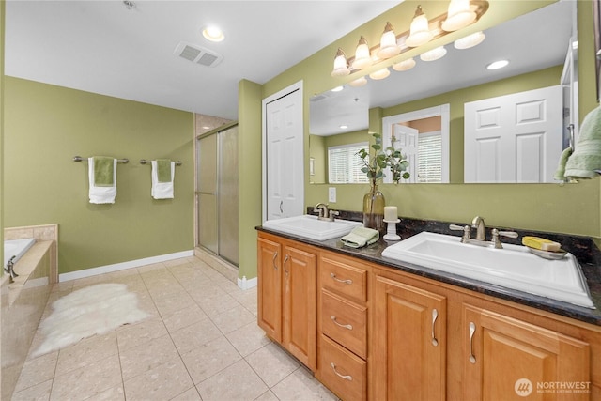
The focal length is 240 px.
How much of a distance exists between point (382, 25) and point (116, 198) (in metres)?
3.59

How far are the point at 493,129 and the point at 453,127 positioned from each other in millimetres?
182

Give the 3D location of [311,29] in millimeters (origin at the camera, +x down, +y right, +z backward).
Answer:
(-1281, 81, -1769)

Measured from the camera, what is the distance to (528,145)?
43.5 inches

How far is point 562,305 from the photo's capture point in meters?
0.62

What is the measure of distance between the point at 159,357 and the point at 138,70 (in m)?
2.61

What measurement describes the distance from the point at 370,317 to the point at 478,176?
0.93 m

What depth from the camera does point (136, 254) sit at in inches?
131

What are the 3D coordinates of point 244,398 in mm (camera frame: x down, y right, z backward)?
(1084, -306, -1291)

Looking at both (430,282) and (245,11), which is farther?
(245,11)

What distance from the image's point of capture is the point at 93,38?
1871mm

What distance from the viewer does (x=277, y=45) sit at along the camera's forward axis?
197 cm

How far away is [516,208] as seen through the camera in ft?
3.79

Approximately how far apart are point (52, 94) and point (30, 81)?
0.61 feet

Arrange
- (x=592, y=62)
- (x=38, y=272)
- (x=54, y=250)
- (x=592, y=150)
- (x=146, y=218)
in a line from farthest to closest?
(x=146, y=218)
(x=54, y=250)
(x=38, y=272)
(x=592, y=62)
(x=592, y=150)

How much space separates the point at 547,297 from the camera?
2.19 ft

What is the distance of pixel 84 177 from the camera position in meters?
2.94

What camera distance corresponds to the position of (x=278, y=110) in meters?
2.47

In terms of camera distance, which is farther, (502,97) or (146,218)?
(146,218)

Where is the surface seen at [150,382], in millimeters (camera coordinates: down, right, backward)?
(1078, -887, -1396)

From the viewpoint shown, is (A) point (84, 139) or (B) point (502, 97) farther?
(A) point (84, 139)

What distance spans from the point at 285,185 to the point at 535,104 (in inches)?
71.9

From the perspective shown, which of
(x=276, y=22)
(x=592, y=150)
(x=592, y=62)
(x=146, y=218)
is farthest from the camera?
(x=146, y=218)
